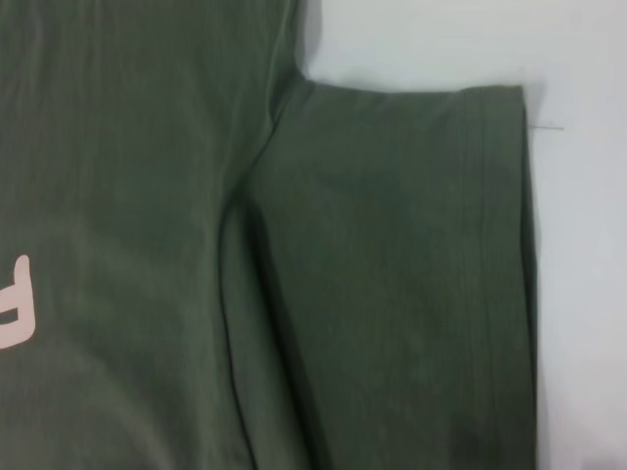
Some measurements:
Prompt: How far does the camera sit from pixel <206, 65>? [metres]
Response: Approximately 0.279 metres

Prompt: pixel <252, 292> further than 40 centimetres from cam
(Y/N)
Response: N

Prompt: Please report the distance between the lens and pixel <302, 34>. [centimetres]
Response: Approximately 26.2 centimetres

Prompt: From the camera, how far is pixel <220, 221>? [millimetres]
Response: Approximately 257 millimetres

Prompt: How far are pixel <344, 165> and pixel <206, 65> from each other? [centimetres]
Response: Approximately 9.1 centimetres

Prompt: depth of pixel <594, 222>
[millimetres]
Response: Approximately 197 millimetres

